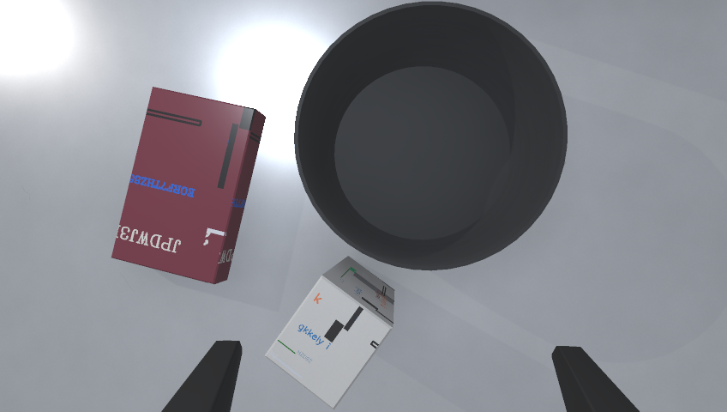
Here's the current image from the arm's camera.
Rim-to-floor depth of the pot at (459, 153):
5 cm
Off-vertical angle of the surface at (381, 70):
24 degrees
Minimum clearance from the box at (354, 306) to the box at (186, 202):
5 cm
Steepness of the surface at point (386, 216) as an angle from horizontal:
0 degrees
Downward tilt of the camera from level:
85 degrees
